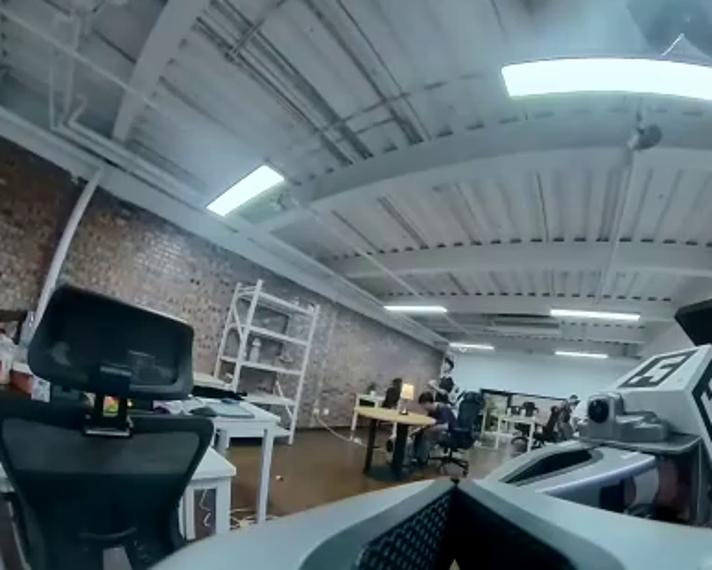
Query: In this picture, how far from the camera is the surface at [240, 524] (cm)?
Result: 143 centimetres
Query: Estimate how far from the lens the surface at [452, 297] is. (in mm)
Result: 4968 millimetres
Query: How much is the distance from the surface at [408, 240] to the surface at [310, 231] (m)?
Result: 1.43 metres
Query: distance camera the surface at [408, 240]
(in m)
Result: 3.74 metres
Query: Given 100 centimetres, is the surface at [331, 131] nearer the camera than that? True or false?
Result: false
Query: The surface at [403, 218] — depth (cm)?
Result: 330 centimetres
